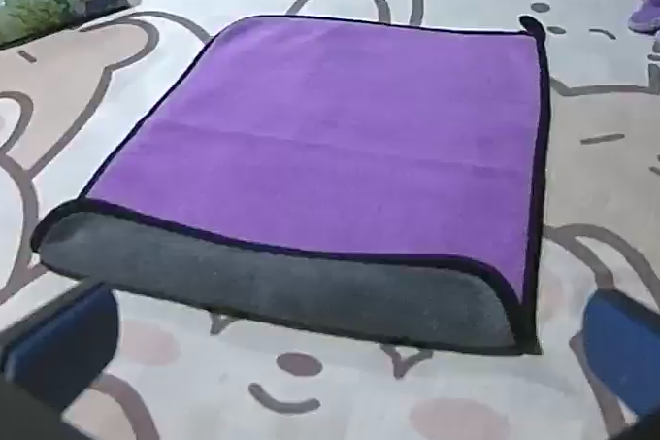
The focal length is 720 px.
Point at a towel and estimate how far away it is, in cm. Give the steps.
Location: (335, 166)
Endpoints: (100, 164), (543, 189)
Size in pixels = sqrt((543 - 100)^2 + (189 - 164)^2) = 444 px
Actual size: about 30.7 cm
Depth = focal length * actual size / size in pixels = 720 * 30.7 / 444 = 49.8 cm
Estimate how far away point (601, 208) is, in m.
0.449
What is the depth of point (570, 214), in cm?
44.5
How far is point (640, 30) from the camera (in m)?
0.638
